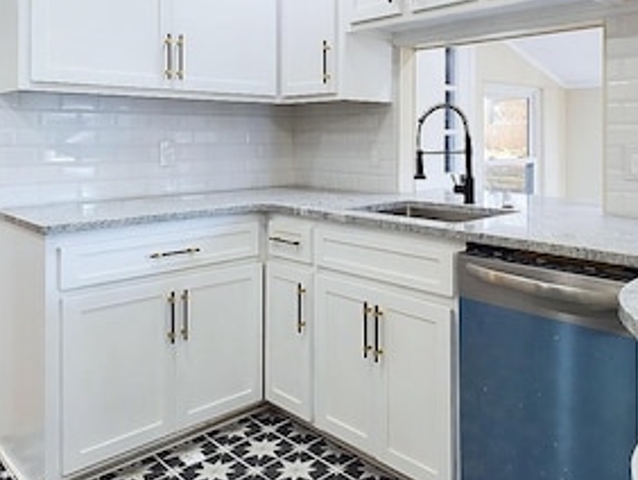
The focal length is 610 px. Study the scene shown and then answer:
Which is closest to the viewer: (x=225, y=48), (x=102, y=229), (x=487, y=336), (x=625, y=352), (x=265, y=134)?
(x=625, y=352)

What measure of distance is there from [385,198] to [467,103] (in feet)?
3.79

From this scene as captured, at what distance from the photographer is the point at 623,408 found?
153cm

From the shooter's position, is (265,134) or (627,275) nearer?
(627,275)

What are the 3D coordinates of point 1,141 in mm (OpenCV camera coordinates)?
(-1281, -426, 2604)

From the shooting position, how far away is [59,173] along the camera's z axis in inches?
109

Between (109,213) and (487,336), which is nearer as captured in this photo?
(487,336)

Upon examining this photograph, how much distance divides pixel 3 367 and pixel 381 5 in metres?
2.12

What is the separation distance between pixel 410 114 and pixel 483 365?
1.42m

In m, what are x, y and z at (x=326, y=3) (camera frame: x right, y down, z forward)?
(0.04, -1.11, 2.72)

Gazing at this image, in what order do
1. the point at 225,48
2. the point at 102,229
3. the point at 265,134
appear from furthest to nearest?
the point at 265,134 → the point at 225,48 → the point at 102,229

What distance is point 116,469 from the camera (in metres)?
2.50

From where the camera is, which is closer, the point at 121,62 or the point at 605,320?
the point at 605,320

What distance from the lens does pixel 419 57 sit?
2971mm

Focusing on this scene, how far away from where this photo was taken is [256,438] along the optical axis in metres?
2.70

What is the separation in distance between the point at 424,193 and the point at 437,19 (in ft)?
2.84

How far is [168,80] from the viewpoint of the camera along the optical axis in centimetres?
266

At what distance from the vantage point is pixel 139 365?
2472 mm

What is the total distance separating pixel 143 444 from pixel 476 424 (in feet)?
4.19

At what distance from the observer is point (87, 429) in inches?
93.7

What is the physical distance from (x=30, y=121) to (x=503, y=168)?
3.57 meters

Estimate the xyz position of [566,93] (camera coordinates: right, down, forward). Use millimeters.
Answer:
(2249, -1328, 5198)

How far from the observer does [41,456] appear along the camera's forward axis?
7.70ft
